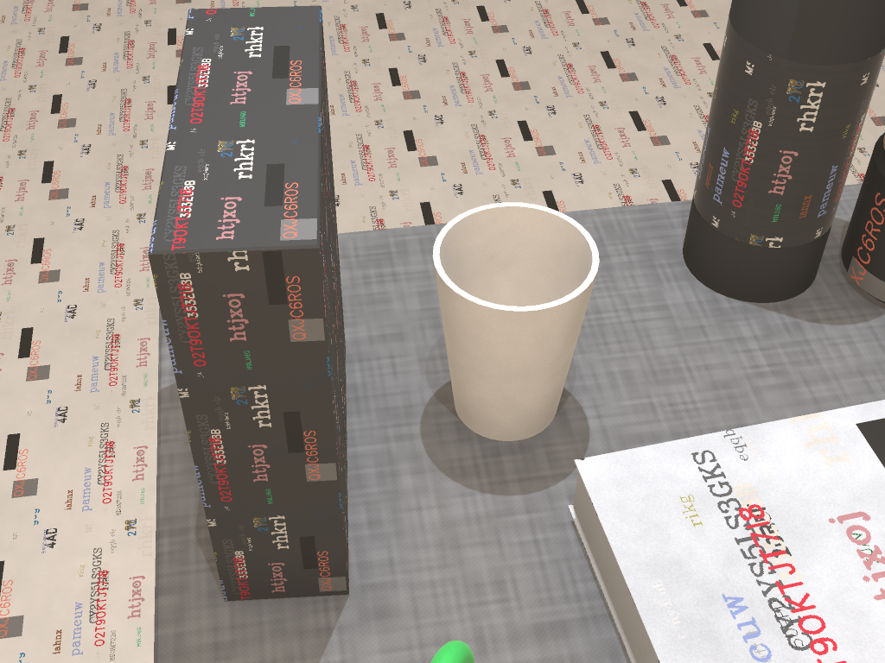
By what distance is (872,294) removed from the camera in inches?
25.32

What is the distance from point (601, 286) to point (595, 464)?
160 mm

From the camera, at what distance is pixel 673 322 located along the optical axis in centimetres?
63.6

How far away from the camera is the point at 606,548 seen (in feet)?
1.657

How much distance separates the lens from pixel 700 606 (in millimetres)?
471

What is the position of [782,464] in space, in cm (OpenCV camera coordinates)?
(15.1, 5.9, 52.3)

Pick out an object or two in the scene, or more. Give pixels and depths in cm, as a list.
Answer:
- cup (509, 342): 51.5 cm

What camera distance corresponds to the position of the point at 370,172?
5.837 feet

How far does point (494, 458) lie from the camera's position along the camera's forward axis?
1.862ft

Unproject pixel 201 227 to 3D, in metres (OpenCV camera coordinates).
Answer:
(-0.077, -0.033, 0.379)

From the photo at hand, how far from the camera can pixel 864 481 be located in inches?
20.33

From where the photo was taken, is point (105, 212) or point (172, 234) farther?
point (105, 212)

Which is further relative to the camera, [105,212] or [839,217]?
[105,212]

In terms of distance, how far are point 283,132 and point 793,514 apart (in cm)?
26.8

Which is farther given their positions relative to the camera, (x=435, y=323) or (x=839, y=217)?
(x=839, y=217)

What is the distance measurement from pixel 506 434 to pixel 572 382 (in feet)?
0.178

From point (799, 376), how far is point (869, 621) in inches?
6.66

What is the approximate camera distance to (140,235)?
65.74 inches
